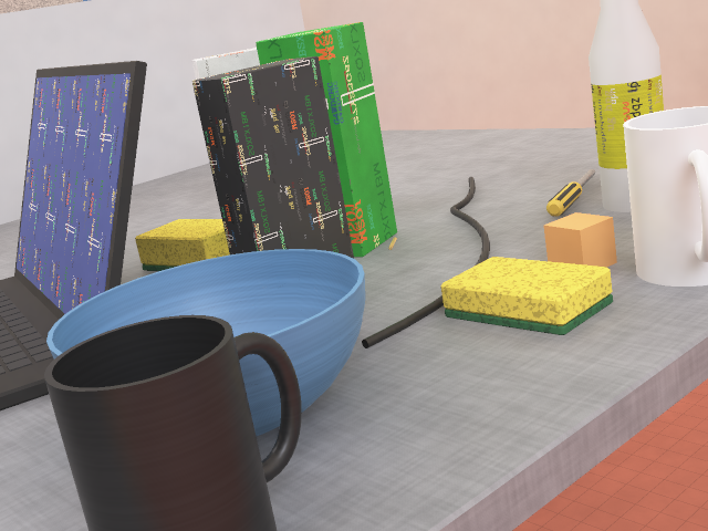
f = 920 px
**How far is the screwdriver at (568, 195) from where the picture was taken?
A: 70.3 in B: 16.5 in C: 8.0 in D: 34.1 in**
D

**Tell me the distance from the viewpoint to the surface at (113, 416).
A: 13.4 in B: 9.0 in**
A

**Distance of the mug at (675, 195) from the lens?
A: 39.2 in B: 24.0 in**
B

